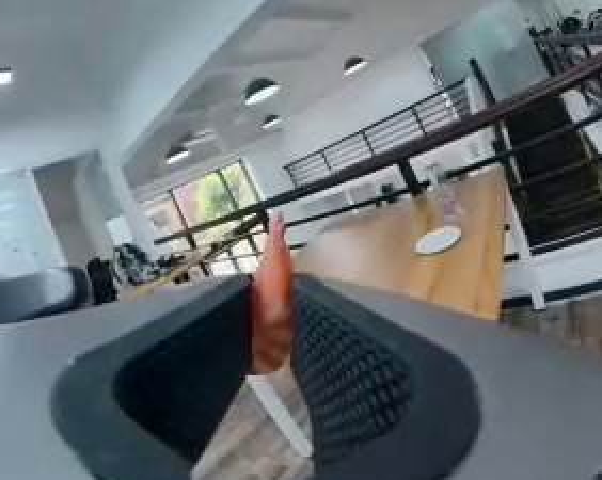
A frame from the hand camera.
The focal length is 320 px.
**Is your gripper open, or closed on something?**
Closed

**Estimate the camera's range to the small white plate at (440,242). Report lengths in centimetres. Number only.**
96

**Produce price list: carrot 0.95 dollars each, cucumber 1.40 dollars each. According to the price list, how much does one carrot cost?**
0.95 dollars

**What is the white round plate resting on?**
The white round plate is on the wooden table.

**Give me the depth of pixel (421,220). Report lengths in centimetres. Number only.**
123

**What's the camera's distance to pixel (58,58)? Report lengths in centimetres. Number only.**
262

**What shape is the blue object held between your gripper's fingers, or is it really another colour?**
Orange

